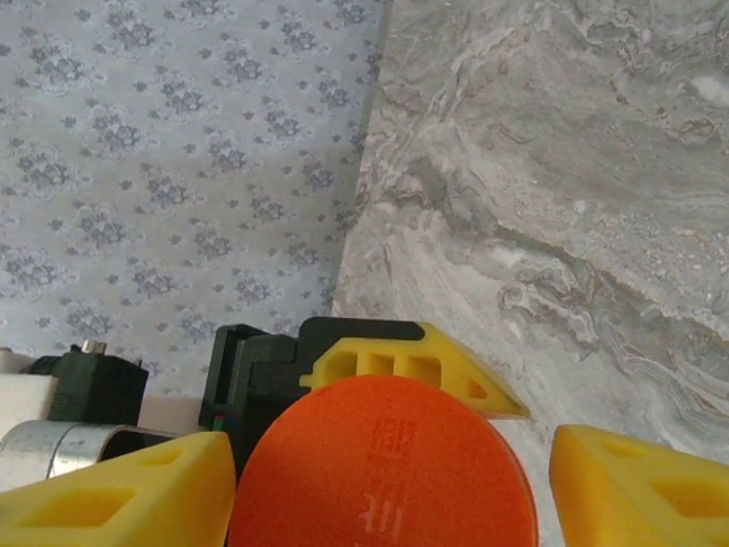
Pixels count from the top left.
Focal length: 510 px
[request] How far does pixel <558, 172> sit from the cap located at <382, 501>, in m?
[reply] 0.378 meters
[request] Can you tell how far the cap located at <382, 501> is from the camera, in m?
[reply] 0.081 meters
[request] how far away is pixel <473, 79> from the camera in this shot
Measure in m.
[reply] 0.504 meters
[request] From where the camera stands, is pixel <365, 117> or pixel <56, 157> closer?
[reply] pixel <56, 157>
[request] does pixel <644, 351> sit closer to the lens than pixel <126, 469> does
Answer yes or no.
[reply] no
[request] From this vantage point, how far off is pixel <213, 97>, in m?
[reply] 0.641 meters
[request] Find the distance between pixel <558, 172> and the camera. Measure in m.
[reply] 0.405 meters
